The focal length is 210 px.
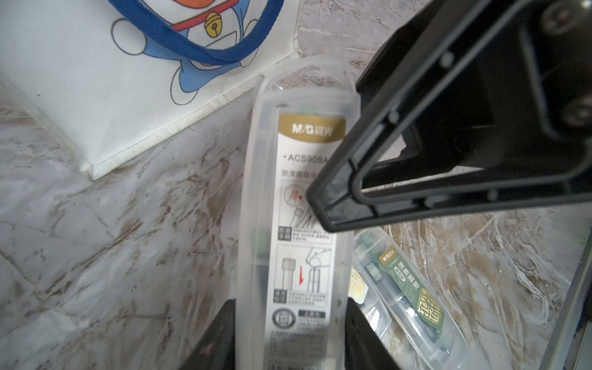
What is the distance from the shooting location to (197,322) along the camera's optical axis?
17.0 cm

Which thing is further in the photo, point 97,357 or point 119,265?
point 119,265

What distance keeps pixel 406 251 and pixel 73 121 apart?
329 mm

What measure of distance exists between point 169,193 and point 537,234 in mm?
441

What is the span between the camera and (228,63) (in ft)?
0.656

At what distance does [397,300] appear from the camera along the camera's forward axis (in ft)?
0.615

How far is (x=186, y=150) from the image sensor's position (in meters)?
0.231

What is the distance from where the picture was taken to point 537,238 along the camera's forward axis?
26.2 centimetres

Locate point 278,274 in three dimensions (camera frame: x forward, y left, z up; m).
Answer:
(0.074, 0.005, -0.027)

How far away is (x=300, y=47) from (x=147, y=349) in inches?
15.47

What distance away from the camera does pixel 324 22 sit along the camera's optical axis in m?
0.378

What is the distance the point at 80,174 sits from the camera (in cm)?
20.1

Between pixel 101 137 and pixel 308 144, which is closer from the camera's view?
pixel 308 144

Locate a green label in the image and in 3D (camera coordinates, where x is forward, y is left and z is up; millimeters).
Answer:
[407,278], at (194, -107, -76)

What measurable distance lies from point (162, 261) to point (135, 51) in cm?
16.5

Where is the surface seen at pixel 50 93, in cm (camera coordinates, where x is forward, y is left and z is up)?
(15.0, 17.4, 6.7)

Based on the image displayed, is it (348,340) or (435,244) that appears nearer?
(348,340)

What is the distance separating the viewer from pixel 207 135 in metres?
0.243
